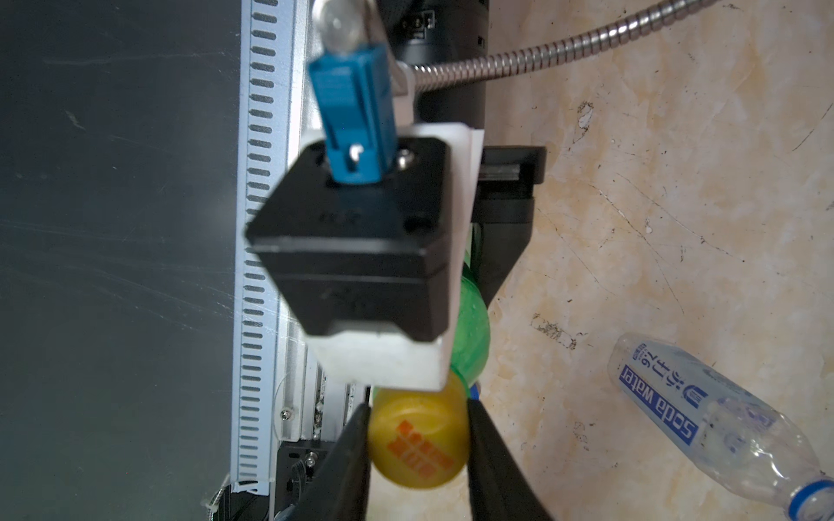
**Question:** If a text caption were centered exactly between the bottle at <739, 440> and the yellow cap at <418, 427>, on which side of the caption would the yellow cap at <418, 427> be: right or left?
Options: right | left
**Answer:** left

**Question:** Which way would a fan aimed from the bottle at <739, 440> at the yellow cap at <418, 427> push the air, right or left as seen by the camera?
Options: right | left
**Answer:** left

**Question:** If a cord tied at the lens exactly reached the bottle at <739, 440>, would it be too short for the yellow cap at <418, 427>?
Options: no | yes
**Answer:** no

